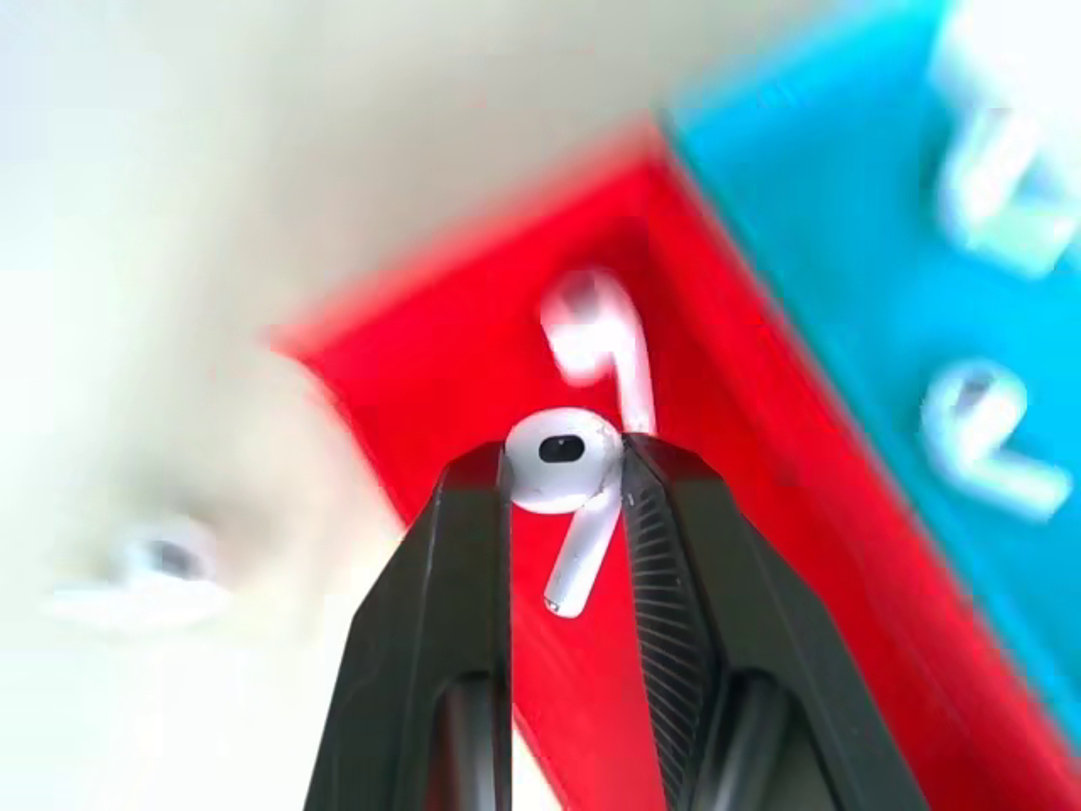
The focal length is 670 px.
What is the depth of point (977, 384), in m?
0.143
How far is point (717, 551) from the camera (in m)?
0.066
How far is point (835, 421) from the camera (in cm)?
13.4
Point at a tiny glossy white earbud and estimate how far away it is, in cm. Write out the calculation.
Pixel: (977, 401)
Edge pixels: (948, 367), (1026, 517)
Size in pixels = sqrt((1026 - 948)^2 + (517 - 367)^2) = 169 px
Actual size ≈ 3.5 cm
Distance from the camera = focal length * actual size / size in pixels = 670 * 3.5 / 169 = 13.9 cm
